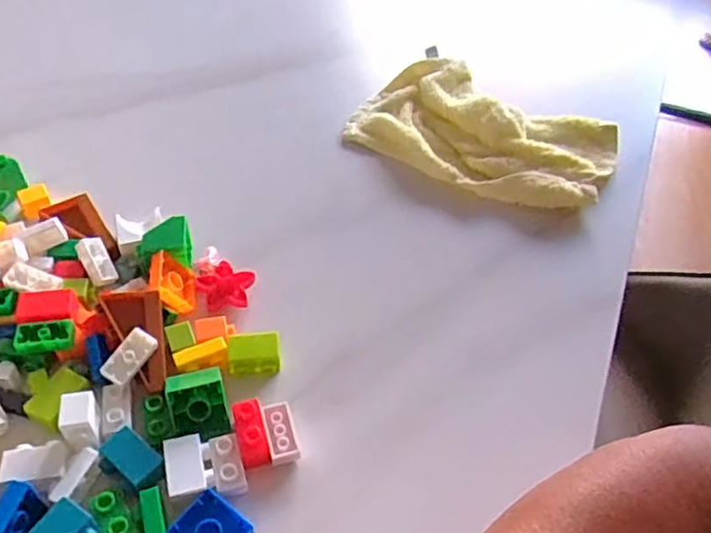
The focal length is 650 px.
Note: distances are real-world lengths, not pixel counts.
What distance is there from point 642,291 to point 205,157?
1.977 ft

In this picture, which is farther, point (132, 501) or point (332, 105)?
point (332, 105)

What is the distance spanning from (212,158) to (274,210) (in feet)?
0.312

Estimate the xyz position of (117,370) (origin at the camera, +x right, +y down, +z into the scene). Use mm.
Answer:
(-134, 59, 364)

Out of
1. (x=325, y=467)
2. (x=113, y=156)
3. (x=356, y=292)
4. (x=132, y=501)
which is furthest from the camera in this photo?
(x=113, y=156)

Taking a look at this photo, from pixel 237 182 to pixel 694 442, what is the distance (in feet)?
1.249

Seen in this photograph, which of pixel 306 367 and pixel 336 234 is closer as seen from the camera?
pixel 306 367

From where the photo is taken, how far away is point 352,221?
494mm

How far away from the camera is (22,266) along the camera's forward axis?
413mm

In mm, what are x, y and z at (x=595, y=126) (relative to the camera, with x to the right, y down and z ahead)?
(212, -124, 581)

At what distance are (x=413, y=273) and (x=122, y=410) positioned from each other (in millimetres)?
218

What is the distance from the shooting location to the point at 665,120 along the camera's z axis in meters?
2.240

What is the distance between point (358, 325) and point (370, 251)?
65 millimetres

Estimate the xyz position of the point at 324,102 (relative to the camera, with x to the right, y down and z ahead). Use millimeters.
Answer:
(-29, -150, 594)

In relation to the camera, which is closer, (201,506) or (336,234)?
(201,506)

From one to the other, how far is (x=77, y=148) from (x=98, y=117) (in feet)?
0.145

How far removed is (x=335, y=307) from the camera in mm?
439

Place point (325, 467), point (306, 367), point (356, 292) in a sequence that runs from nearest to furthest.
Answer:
point (325, 467), point (306, 367), point (356, 292)

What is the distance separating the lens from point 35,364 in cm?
38.8

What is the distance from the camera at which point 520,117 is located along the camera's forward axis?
559 millimetres

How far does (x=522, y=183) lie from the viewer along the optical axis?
20.29 inches

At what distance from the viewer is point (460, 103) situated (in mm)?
572

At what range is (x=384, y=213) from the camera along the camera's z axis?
1.649ft
